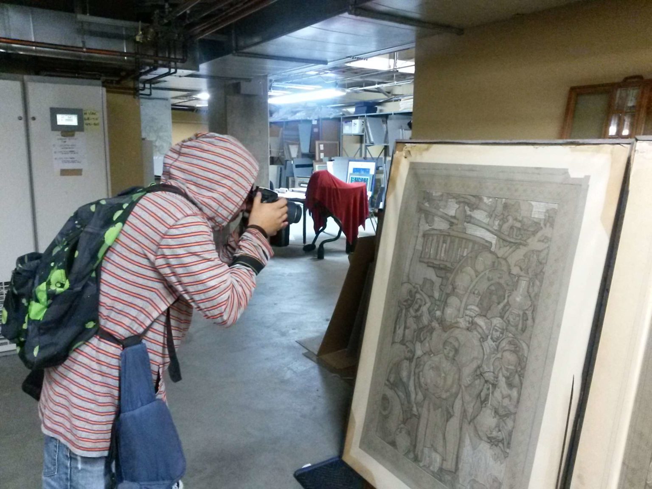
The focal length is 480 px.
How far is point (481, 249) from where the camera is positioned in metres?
1.48

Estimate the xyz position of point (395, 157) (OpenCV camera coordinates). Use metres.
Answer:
(0.26, -0.33, 1.82)

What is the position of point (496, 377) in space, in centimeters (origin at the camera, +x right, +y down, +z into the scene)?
(50, 39, 139)

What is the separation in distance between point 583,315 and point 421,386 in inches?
23.0

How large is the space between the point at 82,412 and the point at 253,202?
0.60 m

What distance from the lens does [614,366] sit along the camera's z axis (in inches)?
46.1

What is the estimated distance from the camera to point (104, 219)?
1.01 metres

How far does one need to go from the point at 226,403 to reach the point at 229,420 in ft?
0.57

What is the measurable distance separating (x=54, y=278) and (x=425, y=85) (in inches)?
91.3

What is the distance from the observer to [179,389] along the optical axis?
8.72ft

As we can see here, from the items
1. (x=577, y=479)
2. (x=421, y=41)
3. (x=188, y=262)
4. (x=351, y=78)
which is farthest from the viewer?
(x=351, y=78)

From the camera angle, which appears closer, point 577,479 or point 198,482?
point 577,479

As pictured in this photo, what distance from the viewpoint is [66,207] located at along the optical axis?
3219 millimetres

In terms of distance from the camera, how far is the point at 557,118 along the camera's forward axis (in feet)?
7.10

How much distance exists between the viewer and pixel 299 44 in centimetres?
315

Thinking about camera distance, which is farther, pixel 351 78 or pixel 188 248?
pixel 351 78

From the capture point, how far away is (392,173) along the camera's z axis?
1.81m

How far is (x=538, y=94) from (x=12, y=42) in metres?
3.10

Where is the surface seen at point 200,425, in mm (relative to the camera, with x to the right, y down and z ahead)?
(-608, 881, 2322)

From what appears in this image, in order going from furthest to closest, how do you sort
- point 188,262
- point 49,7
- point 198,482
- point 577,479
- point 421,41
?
point 49,7 → point 421,41 → point 198,482 → point 577,479 → point 188,262

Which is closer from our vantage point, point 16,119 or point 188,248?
point 188,248

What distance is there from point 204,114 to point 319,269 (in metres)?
9.10

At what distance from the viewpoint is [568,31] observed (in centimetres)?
207
